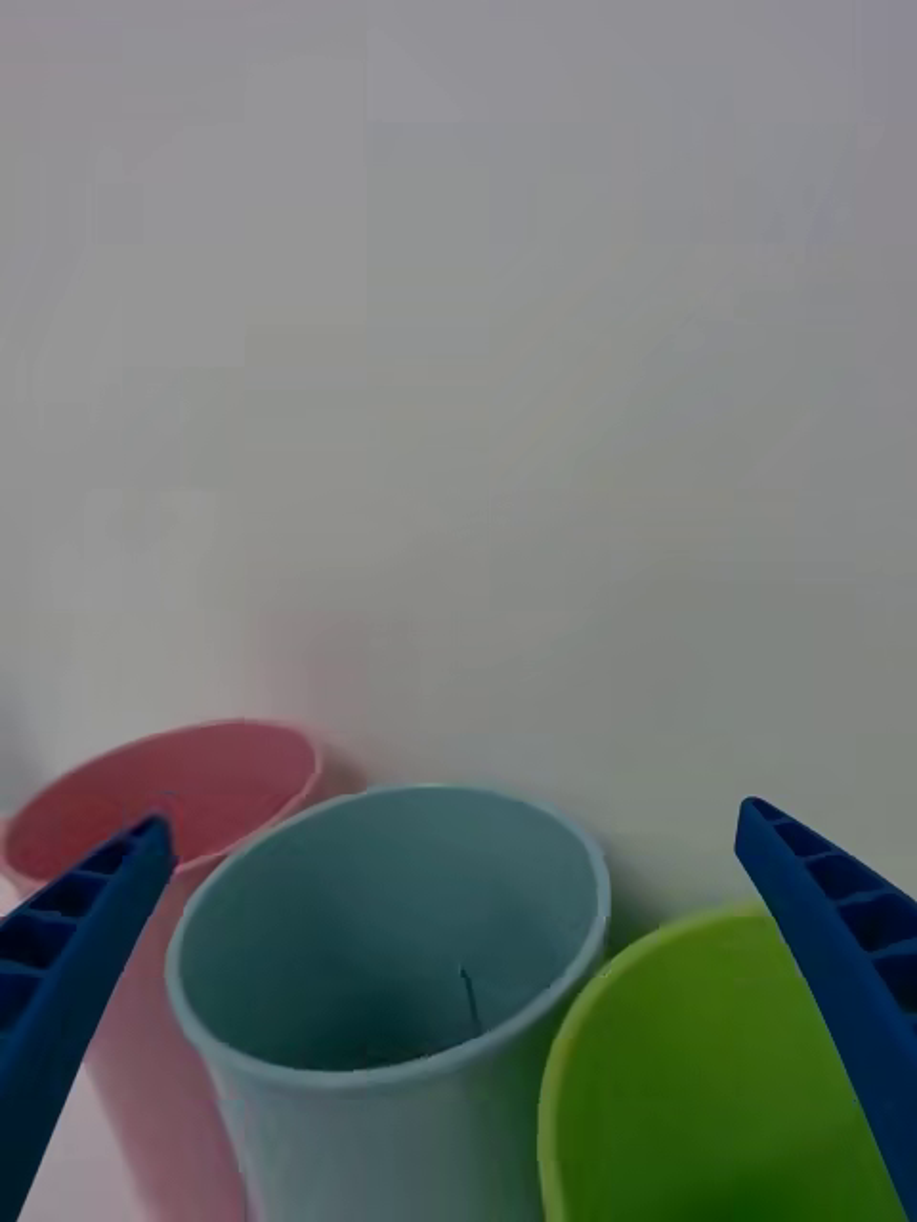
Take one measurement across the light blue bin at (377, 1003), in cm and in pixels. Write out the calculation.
Real span ≈ 12.8 cm
Edge pixels: (172, 1004), (566, 1004)
Apparent span = 566 - 172 = 394 px
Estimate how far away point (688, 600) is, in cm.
26.9
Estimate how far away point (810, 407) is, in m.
0.22
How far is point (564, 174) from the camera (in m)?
0.25
